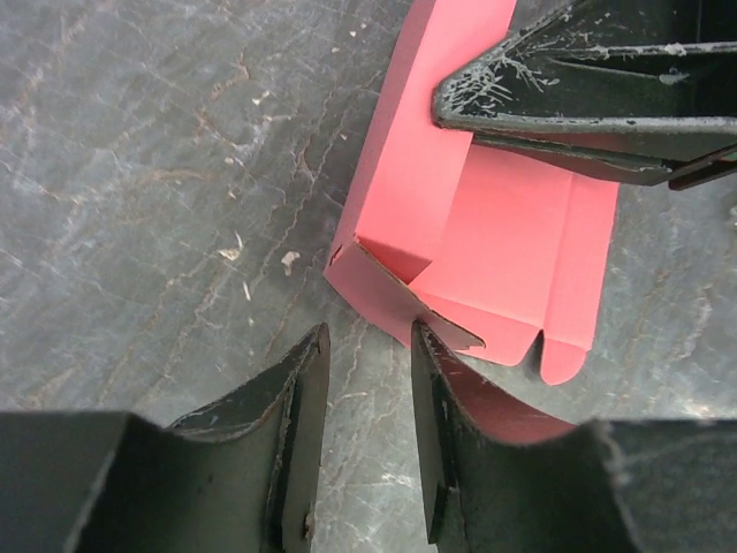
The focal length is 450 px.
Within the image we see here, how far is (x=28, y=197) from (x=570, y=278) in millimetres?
239

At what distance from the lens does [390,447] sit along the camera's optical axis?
19.3 cm

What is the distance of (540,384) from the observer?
0.692 feet

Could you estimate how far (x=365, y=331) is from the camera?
0.199 meters

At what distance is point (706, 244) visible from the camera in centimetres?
24.2

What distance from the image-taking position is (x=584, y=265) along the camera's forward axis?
0.219 metres

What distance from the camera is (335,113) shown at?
8.36 inches

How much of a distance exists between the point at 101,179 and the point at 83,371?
0.259ft

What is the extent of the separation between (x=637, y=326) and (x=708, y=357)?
44 mm

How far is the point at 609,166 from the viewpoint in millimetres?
142

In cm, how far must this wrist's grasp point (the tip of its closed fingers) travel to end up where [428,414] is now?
4.2

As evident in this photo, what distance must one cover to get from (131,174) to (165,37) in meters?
0.067

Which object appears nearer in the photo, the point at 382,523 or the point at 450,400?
the point at 450,400

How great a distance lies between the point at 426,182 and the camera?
127 millimetres

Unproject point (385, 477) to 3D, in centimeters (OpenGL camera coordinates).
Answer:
(0.4, -8.5, -19.1)

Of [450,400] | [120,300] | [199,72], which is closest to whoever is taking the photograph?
[450,400]

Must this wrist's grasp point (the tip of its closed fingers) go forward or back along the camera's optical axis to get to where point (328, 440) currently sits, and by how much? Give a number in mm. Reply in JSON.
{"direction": "forward", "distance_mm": 39}

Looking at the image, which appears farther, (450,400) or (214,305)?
(214,305)

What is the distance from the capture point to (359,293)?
16.0 cm

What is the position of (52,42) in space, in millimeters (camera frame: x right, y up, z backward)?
(-139, 101, -192)

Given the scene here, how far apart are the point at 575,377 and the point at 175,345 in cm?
18.1

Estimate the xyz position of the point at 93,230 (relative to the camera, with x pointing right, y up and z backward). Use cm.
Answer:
(-11.6, 1.9, -18.4)

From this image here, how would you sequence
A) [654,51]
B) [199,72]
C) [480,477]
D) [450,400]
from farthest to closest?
[199,72]
[654,51]
[450,400]
[480,477]

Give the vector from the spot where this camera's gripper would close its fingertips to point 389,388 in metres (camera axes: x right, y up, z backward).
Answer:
(0.009, -0.029, -0.048)

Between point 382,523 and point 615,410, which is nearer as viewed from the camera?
point 382,523

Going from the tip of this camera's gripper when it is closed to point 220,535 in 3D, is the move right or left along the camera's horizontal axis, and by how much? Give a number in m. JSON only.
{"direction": "left", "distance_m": 0.018}

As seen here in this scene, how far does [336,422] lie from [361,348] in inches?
1.28
